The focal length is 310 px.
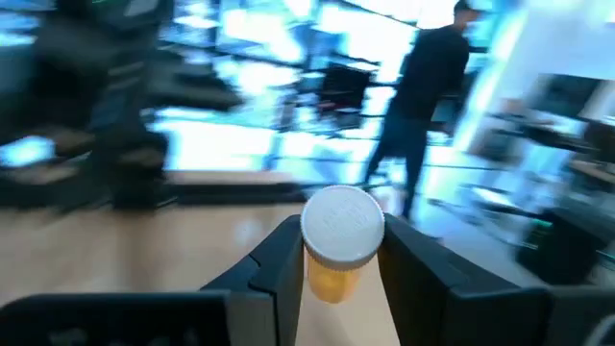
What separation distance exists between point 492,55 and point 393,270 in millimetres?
4167

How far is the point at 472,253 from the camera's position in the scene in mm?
2392

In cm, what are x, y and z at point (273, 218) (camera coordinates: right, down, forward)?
(-8.8, 9.5, 66.6)

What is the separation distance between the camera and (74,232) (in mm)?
491

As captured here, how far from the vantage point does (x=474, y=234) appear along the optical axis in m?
2.673

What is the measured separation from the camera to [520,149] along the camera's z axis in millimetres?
3334

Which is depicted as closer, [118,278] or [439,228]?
[118,278]

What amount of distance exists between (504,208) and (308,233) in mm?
3529

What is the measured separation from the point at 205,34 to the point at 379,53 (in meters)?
1.718

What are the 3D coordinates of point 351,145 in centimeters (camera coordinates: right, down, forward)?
(41.3, -31.8, 352.2)

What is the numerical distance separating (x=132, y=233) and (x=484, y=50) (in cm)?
400.3

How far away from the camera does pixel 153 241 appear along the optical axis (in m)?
0.514

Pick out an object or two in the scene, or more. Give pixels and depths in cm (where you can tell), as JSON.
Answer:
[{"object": "orange medicine bottle", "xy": [335, 274]}, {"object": "white cap", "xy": [343, 229], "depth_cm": 9.3}]

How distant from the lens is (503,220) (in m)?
3.034

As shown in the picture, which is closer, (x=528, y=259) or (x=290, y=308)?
(x=290, y=308)

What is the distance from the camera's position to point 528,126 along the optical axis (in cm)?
328.8

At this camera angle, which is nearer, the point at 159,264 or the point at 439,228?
the point at 159,264

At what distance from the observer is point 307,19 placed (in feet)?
9.666
